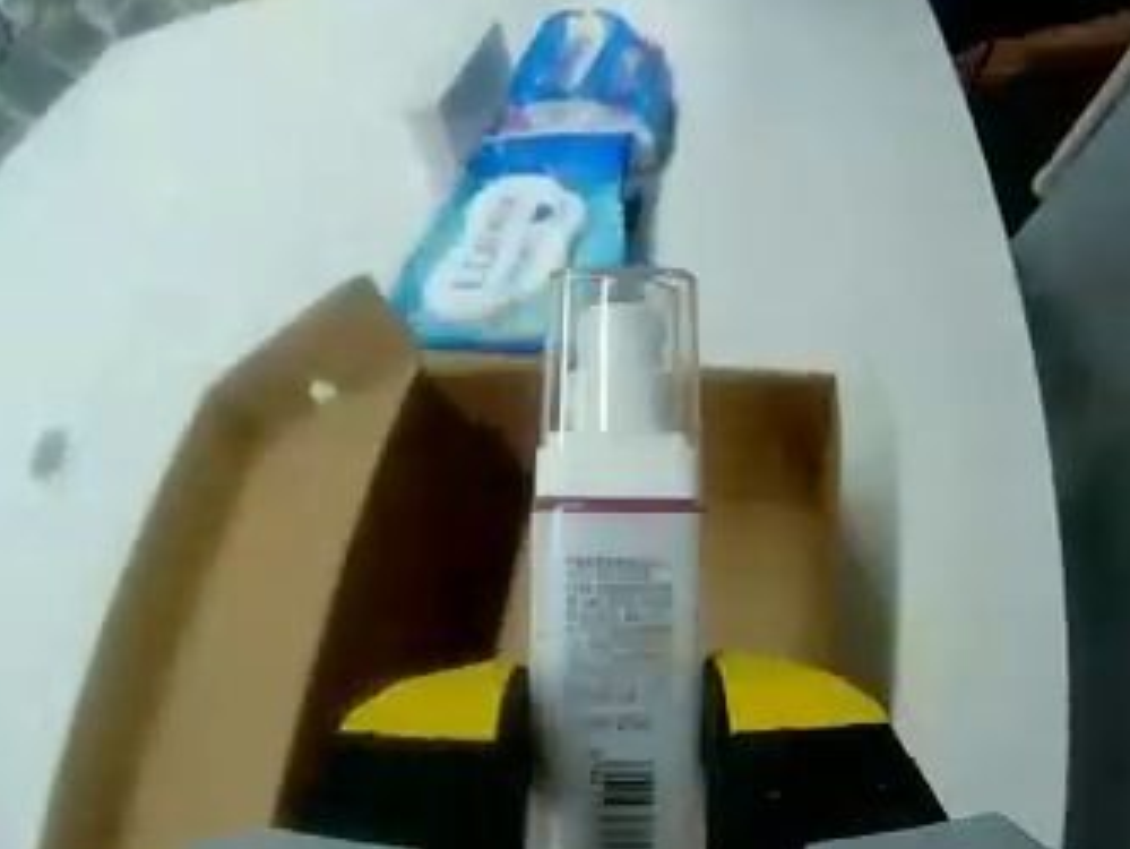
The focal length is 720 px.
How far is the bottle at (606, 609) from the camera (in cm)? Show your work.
Physical span ≈ 2.5 cm
Opposite edges: (534, 609), (697, 609)
Span in the image = 697 - 534 = 163 px
Depth = focal length · physical span / span in the image = 720 · 2.5 / 163 = 11.0 cm
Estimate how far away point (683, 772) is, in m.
0.093
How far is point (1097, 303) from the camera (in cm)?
31.2
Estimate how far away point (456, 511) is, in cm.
27.8
